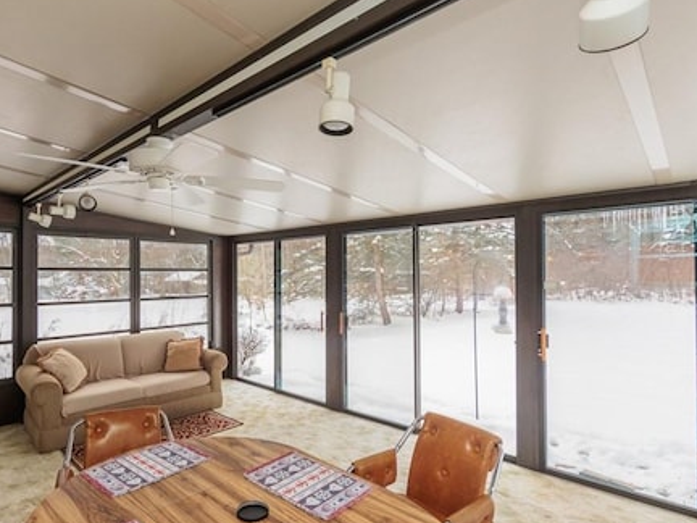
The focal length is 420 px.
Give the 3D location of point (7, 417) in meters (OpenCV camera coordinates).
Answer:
(-3.79, 1.72, 4.06)

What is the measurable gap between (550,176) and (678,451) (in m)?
2.20

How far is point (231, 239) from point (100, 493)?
5.32 m

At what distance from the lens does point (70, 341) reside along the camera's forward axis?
4301 millimetres

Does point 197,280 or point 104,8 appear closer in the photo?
point 104,8

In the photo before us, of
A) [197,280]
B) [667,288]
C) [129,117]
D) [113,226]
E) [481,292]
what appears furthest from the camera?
[197,280]

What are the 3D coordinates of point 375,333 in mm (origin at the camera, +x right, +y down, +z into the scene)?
(275, 867, 4987)

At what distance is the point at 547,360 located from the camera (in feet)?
12.4

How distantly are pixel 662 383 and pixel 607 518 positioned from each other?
1081mm

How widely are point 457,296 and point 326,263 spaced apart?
1686 millimetres

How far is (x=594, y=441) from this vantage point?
358 cm

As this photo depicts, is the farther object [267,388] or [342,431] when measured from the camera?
[267,388]

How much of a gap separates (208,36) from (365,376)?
4.16 m

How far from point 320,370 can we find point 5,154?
411 cm

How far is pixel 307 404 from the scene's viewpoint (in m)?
5.30

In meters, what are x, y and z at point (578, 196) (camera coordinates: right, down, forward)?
(1.79, -0.51, 3.63)

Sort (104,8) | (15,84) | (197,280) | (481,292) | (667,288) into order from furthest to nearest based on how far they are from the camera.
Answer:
(197,280) > (481,292) > (667,288) > (15,84) > (104,8)

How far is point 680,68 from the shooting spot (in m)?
1.77

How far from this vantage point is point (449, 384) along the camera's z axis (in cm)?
447

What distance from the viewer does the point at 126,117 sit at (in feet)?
7.79

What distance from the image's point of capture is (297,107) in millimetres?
2169

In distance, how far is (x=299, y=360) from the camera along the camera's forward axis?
5.77 m

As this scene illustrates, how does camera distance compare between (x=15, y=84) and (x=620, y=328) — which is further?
(x=620, y=328)
